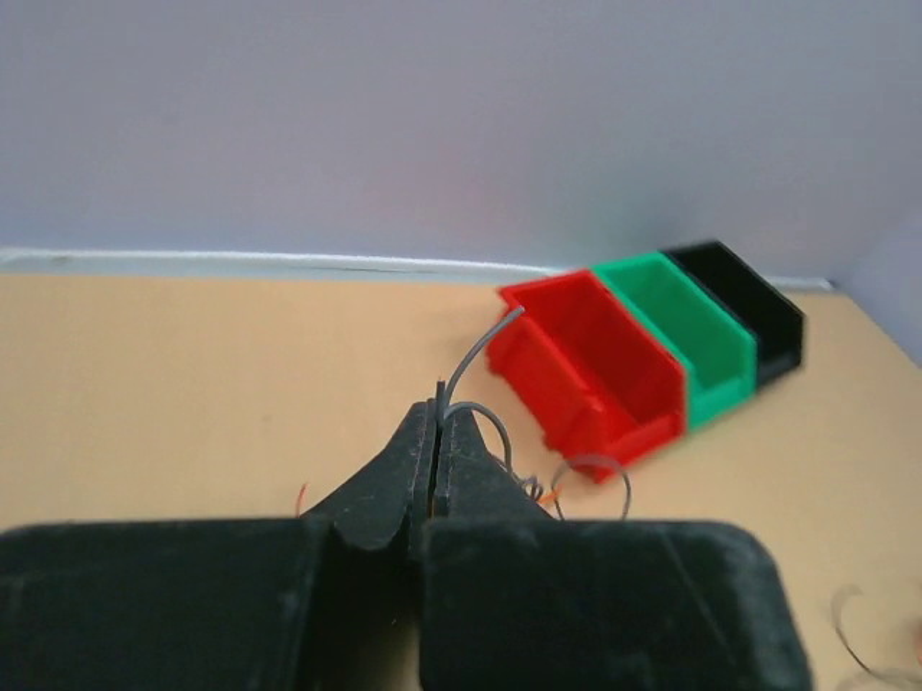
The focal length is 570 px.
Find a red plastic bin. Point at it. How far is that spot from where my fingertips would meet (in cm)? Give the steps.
Where the fingertips would meet: pixel (442, 415), depth ≈ 14.9 cm
Red plastic bin: pixel (578, 346), depth ≈ 58.1 cm
Forward = object depth - fingertip depth = 58.1 - 14.9 = 43.2 cm
Right of the fingertips ≈ 12.2 cm
Down from the fingertips ≈ -2.4 cm
Total distance = sqrt(forward^2 + right^2 + down^2) = sqrt(43.2^2 + 12.2^2 + (-2.4)^2) = 45.0 cm
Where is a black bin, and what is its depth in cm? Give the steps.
Pixel: (731, 281)
Opposite edges: (704, 242), (794, 369)
Span in the image = sqrt((794 - 704)^2 + (369 - 242)^2) = 156 px
Real span ≈ 17.9 cm
Distance from the camera = focal length * real span / span in the image = 570 * 17.9 / 156 = 65.4 cm
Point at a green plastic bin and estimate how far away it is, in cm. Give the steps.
Pixel: (715, 351)
Opposite edges: (643, 255), (735, 405)
Span in the image = sqrt((735 - 643)^2 + (405 - 255)^2) = 176 px
Real span ≈ 18.2 cm
Distance from the camera = focal length * real span / span in the image = 570 * 18.2 / 176 = 58.9 cm
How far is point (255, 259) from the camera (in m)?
0.546
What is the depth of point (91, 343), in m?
0.428
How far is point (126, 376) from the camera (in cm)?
41.9
